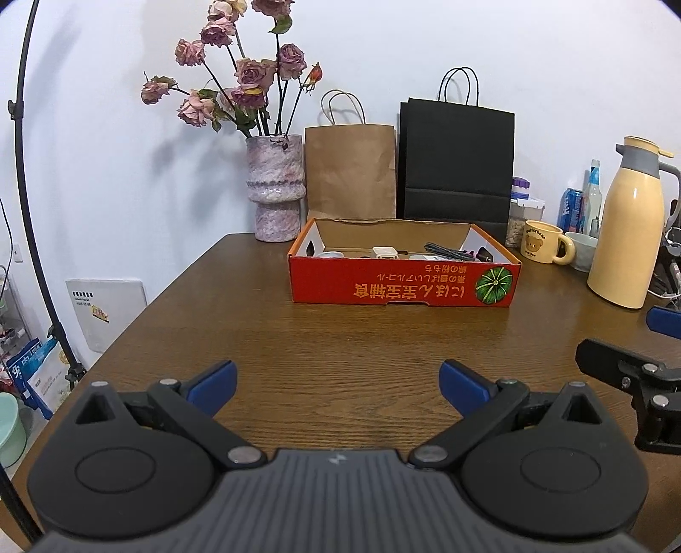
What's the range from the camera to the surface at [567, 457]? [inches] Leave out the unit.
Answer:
2
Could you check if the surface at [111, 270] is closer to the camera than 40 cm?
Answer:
Nope.
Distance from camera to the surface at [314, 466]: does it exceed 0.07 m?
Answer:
Nope.
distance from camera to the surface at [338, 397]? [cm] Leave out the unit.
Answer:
28
